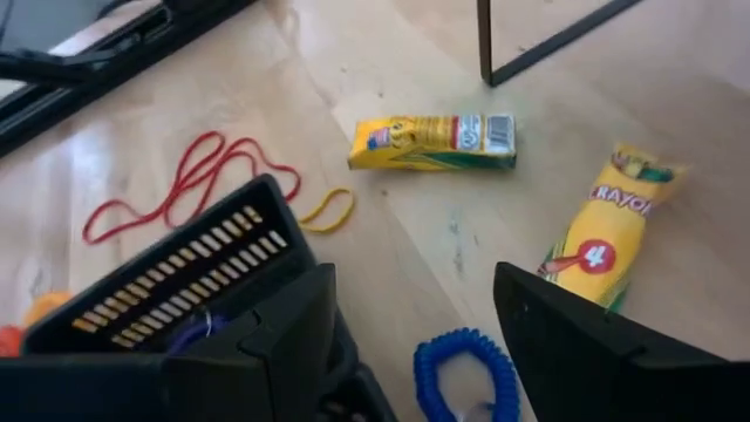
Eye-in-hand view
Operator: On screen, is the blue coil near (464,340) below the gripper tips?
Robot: yes
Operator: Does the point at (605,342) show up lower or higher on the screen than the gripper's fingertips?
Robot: lower
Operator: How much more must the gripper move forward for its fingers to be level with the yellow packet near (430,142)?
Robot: approximately 11.7cm
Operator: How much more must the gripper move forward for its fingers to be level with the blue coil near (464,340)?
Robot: approximately 4.6cm
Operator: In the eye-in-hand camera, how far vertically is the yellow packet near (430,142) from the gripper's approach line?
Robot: up 1.8cm
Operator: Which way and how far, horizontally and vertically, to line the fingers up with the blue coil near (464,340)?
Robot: right 2.9cm, down 6.0cm
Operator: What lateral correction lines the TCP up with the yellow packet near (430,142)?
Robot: right 1.9cm
